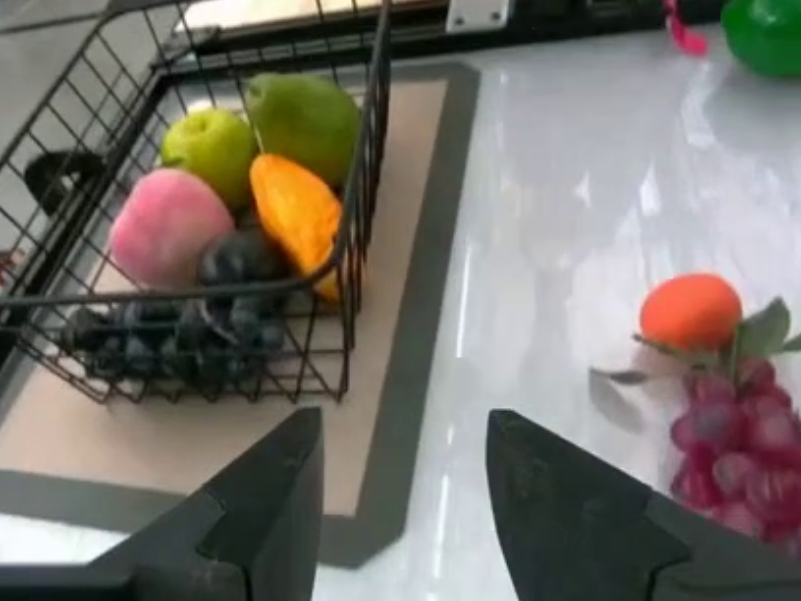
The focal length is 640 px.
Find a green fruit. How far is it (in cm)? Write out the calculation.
Position in the image: (301, 112)
Opposite edges: (283, 157), (324, 78)
Size in pixels = √((324 − 283)² + (157 − 78)²) = 89 px
Actual size ≈ 5.8 cm
Distance = focal length × actual size / size in pixels = 640 × 5.8 / 89 = 41.7 cm
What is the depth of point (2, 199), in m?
2.100
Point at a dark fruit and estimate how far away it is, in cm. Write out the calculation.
Position in the image: (778, 493)
Opposite edges: (776, 470), (776, 523)
Size in pixels = 523 − 470 = 53 px
Actual size ≈ 1.9 cm
Distance = focal length × actual size / size in pixels = 640 × 1.9 / 53 = 22.9 cm
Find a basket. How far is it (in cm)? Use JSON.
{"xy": [136, 340], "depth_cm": 34.0}
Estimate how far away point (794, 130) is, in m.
0.391
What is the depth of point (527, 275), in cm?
37.6
